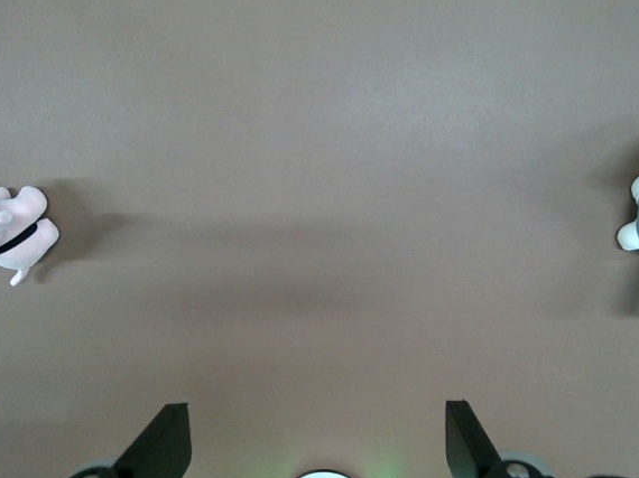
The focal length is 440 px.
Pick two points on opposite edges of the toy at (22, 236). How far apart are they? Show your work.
Actual span ≈ 13.7 cm
Edge pixels: (22, 189), (22, 280)
Span in pixels = 280 − 189 = 91 px
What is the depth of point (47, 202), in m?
0.646
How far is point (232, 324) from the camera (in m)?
0.681
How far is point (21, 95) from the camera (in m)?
0.614
